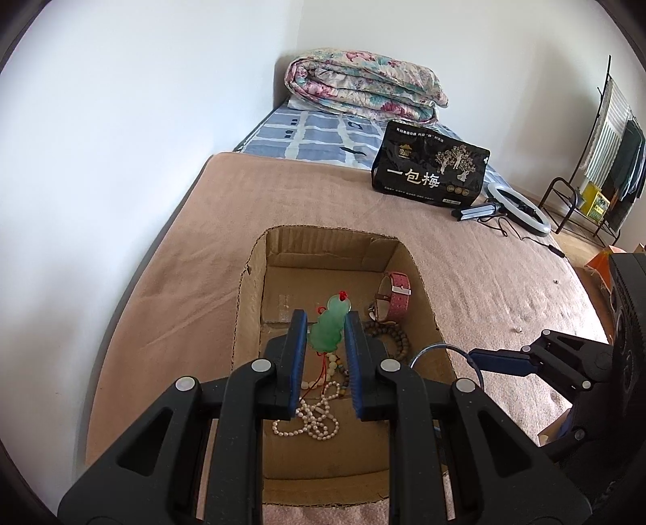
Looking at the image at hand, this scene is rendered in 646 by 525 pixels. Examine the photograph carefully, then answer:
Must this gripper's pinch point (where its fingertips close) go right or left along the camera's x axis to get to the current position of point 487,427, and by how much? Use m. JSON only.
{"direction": "right", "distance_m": 0.049}

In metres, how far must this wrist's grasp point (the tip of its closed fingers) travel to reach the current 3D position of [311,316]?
0.135

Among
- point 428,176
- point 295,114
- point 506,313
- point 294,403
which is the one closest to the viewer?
point 294,403

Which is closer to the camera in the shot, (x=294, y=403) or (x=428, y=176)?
(x=294, y=403)

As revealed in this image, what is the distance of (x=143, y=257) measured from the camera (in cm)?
29.0

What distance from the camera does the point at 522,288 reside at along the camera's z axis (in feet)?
1.144

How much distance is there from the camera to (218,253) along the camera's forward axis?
0.309 meters

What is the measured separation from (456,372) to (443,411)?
22.4 cm

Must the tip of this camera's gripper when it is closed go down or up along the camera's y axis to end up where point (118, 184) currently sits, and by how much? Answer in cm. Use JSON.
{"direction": "up", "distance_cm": 11.9}

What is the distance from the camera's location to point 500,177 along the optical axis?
822mm

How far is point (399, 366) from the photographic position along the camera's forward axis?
77 mm

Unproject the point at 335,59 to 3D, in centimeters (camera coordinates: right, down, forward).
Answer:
(4.7, -78.2, 77.7)

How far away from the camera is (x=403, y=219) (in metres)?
0.428

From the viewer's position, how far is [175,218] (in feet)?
1.237

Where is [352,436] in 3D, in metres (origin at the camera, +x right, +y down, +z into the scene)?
(0.025, 0.161, 0.177)

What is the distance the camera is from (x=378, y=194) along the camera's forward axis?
1.572 ft

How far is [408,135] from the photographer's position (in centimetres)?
40.5

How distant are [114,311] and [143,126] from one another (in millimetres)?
242

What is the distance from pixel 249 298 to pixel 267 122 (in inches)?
30.66

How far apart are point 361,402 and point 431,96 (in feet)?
3.877

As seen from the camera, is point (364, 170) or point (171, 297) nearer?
point (171, 297)

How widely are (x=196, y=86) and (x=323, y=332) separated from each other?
18.14 inches

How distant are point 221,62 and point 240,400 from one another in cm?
58.7

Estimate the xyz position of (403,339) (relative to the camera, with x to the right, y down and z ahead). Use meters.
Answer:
(0.085, 0.090, 0.247)

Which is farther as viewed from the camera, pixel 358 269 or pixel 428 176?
pixel 428 176

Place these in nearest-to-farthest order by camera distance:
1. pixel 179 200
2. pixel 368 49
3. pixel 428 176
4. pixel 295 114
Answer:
pixel 179 200 → pixel 428 176 → pixel 295 114 → pixel 368 49

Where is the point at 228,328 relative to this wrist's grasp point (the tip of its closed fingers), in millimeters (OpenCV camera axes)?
(-99, 43, 108)
